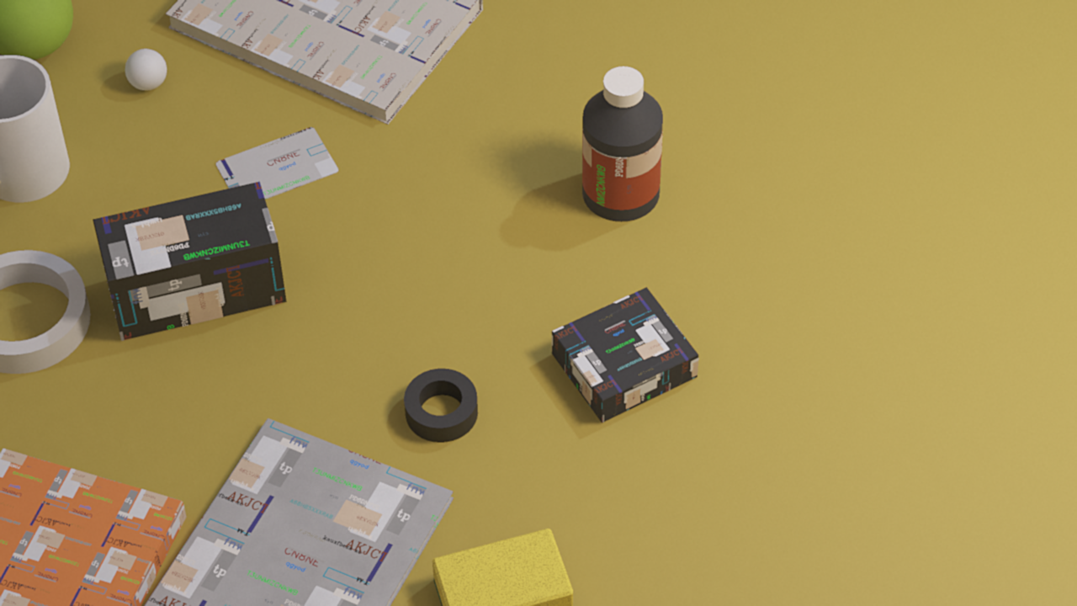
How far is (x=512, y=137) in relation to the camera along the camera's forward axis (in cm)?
204.9

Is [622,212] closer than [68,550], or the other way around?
[68,550]

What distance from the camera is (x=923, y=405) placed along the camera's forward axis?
6.174 feet

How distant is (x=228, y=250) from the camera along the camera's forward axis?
6.179ft

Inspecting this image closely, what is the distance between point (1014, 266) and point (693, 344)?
0.862 ft

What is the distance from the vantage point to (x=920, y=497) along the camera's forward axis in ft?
6.009

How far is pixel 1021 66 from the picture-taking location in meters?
2.091

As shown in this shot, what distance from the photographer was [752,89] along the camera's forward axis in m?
2.079

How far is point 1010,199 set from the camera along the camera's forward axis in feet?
6.572

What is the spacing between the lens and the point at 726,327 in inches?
75.91

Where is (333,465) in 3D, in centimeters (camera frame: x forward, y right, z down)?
(184.3, -15.0, 11.9)

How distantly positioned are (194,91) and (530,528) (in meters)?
0.512

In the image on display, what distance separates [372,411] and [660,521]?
0.234 m

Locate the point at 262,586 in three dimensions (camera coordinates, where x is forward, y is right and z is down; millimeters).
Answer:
(1781, -195, 200)

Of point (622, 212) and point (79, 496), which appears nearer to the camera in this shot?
point (79, 496)

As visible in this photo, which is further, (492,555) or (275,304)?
(275,304)

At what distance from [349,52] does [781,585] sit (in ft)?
1.975
